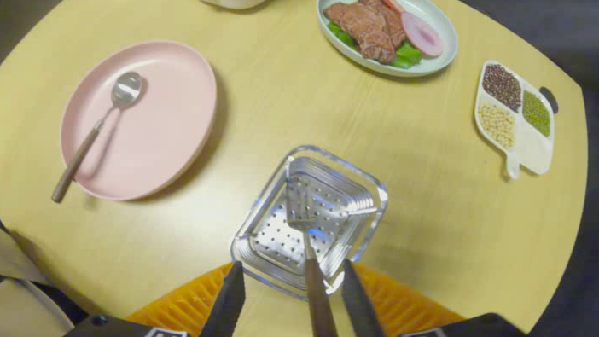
Estimate depth: the spot at (316, 85). Answer in a sentence. I'd say 31.6 cm.
What's the distance from my viewpoint to the spot at (431, 159)? Tell me briefly. 29.9 cm or so.
In this picture, how far from the camera is the spot at (522, 124)? Tell me briefly. Maybe 29.0 cm.
Tell me the distance between the camera and the spot at (447, 233). Answer in a sentence. That's 28.3 cm.
